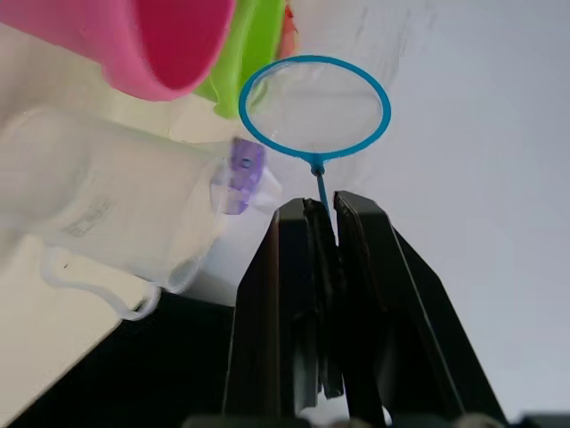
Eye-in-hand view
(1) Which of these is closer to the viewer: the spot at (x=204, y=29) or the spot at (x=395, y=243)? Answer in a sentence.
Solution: In the comparison between the spot at (x=204, y=29) and the spot at (x=395, y=243), the closer to the camera is the spot at (x=395, y=243).
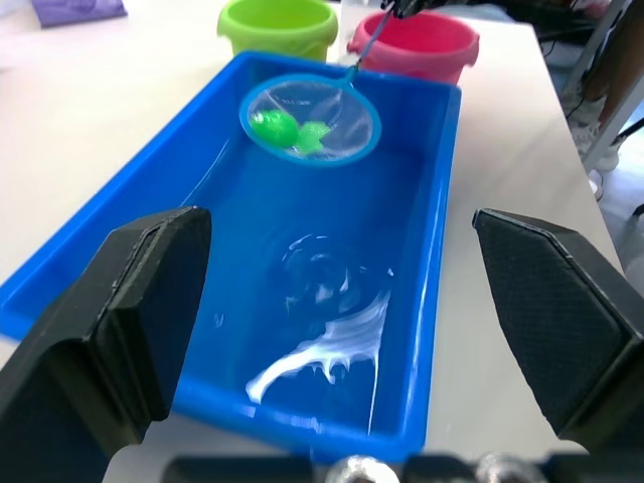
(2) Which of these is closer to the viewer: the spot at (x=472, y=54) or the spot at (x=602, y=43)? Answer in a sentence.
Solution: In the comparison between the spot at (x=472, y=54) and the spot at (x=602, y=43), the closer to the camera is the spot at (x=472, y=54).
